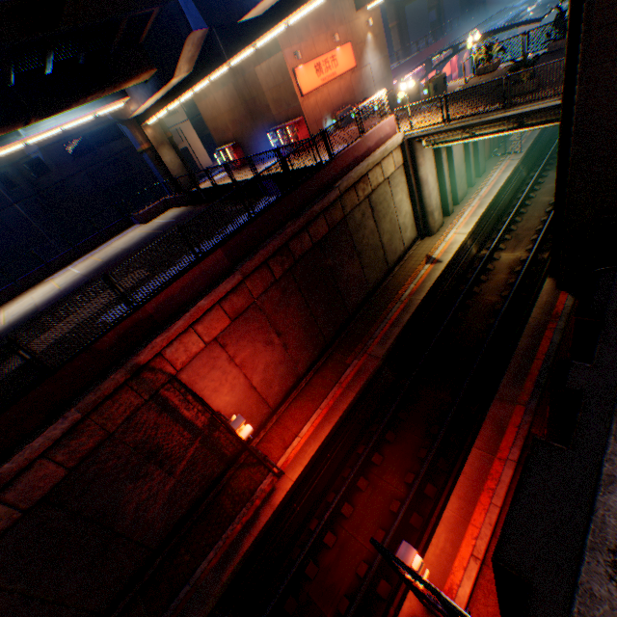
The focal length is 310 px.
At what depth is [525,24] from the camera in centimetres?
2570

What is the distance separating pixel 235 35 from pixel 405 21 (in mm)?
49718

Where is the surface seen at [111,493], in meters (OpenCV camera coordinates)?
(-5.89, 5.51, 9.21)

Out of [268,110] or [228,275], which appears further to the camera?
[268,110]

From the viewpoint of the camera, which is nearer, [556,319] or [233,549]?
[233,549]

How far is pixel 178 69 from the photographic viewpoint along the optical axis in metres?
17.2

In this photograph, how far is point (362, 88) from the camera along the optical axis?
83.1ft

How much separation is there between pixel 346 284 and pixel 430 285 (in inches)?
174

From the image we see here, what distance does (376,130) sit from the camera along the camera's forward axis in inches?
594

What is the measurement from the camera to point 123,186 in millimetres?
38656

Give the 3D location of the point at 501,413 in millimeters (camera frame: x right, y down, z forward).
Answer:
(6222, 3367, 9930)

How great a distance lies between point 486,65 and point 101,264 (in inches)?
1083

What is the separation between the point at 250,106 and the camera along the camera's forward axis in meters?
24.2

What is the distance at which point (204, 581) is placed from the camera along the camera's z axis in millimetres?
9547

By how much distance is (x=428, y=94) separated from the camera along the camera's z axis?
60.5 ft

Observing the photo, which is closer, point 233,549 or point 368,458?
point 233,549

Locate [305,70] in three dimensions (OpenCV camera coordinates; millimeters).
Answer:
(-228, -16068, 20859)

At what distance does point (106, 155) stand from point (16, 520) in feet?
124

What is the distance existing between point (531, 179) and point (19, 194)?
150 ft

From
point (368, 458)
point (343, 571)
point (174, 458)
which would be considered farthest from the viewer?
point (368, 458)

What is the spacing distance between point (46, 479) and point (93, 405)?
6.92 feet

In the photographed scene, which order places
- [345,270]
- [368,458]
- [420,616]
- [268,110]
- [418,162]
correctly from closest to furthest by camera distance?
[420,616], [368,458], [345,270], [418,162], [268,110]

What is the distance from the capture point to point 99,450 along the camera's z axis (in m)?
8.78
